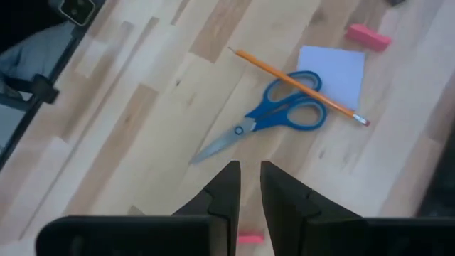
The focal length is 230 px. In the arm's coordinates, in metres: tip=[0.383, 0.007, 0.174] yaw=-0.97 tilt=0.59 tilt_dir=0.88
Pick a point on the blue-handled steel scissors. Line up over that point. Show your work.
Blue-handled steel scissors: pixel (279, 116)
Spot straight below the gripper: (264, 174)
Offset right in the picture ≈ 0.021 m
Offset up in the picture ≈ 0.069 m
Picture right, in the arm's axes = (cos(yaw), sin(yaw)) = (cos(-0.97), sin(-0.97)) = (0.565, -0.825)
Picture up, in the arm's axes = (-sin(yaw), cos(yaw)) = (0.825, 0.565)
Move = offset right × picture right + offset up × picture up = 0.021 × (0.565, -0.825) + 0.069 × (0.825, 0.565) = (0.069, 0.022) m
Goal = tip + move = (0.383, 0.007) + (0.069, 0.022) = (0.452, 0.029) m
Length of the move = √(0.069² + 0.022²) = 0.072 m
Lined up before moving (within 0.02 m)? 0.072 ≥ 0.02, so no
